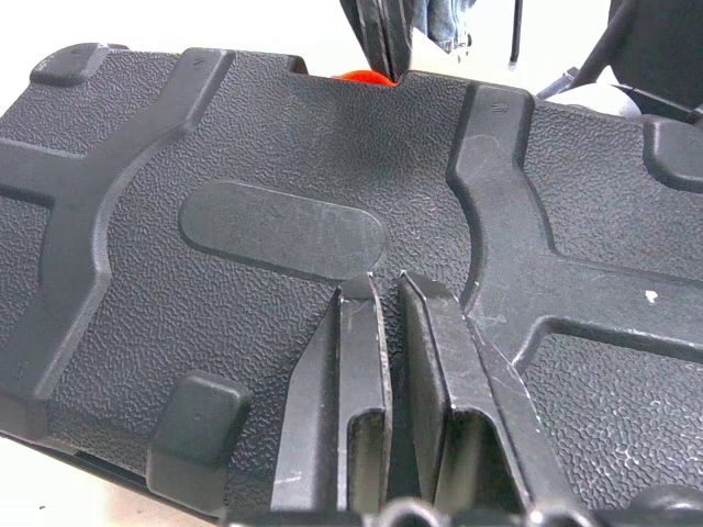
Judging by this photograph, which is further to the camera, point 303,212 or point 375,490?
point 303,212

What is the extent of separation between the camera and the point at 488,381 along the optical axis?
0.215ft

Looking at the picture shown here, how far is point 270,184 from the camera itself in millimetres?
132

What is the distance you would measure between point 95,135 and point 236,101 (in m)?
0.053

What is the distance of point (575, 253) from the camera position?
11.3cm

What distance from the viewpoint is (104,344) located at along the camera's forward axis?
11.3 cm

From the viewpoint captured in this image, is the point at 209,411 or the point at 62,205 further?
the point at 62,205

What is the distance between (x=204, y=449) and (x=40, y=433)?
0.047m

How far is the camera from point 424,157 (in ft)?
0.430

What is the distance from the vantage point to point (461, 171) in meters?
0.127

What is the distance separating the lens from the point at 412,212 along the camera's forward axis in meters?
0.123

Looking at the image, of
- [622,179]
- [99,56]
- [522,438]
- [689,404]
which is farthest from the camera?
[99,56]

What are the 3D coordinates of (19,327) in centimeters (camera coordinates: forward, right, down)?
(11.7, -9.0, 1.7)

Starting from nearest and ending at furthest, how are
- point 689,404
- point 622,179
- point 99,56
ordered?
1. point 689,404
2. point 622,179
3. point 99,56

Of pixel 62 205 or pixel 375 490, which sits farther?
pixel 62 205

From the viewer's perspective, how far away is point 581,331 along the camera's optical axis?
0.102 metres

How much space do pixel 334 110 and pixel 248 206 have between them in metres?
0.045

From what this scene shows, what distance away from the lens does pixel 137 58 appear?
0.562 ft

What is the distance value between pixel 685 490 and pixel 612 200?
0.074 metres

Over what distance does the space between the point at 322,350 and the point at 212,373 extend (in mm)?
45

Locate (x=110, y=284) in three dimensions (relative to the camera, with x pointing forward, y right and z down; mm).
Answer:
(120, -67, 5)

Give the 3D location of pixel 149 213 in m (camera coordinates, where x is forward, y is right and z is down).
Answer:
(0.131, -0.061, -0.016)

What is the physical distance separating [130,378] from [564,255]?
0.117 m
